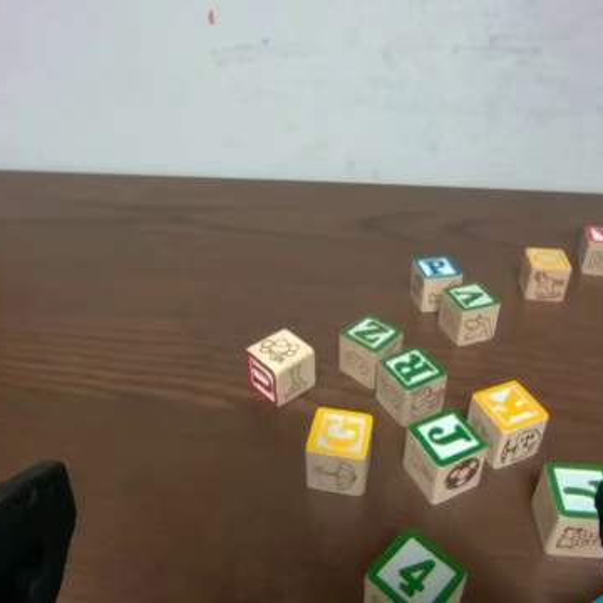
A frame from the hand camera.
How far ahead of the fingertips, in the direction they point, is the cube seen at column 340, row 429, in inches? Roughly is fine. 6 inches
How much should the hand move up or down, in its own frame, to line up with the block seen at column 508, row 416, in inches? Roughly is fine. down 4 inches
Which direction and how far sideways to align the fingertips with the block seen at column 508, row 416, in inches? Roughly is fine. right 4 inches
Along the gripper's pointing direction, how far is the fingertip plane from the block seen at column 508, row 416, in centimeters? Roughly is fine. 16 centimeters
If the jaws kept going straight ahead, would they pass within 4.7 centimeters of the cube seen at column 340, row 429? nope
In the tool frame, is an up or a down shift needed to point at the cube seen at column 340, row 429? down
